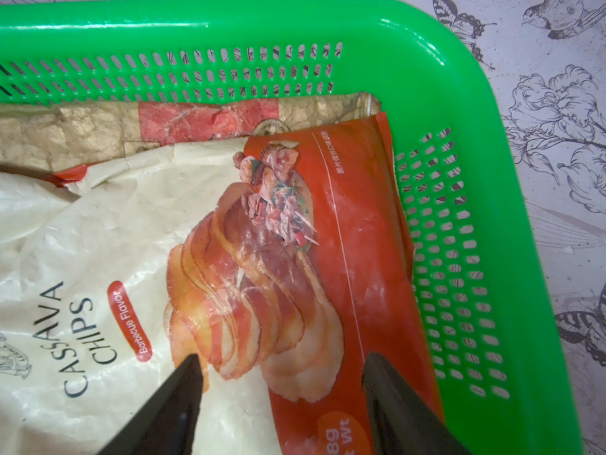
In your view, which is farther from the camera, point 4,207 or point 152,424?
point 4,207

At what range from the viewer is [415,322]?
0.142m

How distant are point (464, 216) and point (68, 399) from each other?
230mm

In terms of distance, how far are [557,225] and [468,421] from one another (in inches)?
7.38

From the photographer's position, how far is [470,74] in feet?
0.448

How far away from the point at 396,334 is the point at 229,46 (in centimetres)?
16.5

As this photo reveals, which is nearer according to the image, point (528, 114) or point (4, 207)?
point (4, 207)

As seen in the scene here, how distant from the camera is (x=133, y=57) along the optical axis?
0.130 m

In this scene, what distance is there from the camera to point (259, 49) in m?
0.140

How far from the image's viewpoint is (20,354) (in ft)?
0.393

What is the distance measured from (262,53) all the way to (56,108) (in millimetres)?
122

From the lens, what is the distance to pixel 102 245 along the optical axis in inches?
5.19

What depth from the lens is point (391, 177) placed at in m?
0.168

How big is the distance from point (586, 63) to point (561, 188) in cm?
13.0

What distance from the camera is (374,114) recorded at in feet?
0.577

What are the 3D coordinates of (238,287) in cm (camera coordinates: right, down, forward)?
(-3.5, 2.9, 13.5)

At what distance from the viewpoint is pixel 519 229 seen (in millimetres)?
126

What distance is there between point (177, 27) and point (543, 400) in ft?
0.764

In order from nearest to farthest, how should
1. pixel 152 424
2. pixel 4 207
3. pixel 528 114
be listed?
pixel 152 424 < pixel 4 207 < pixel 528 114

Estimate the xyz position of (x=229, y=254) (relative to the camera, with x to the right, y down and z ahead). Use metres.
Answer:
(-0.039, 0.013, 0.134)

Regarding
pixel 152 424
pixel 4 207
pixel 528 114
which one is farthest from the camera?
pixel 528 114

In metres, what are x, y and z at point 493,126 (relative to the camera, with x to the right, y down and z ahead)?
(0.092, -0.046, 0.133)
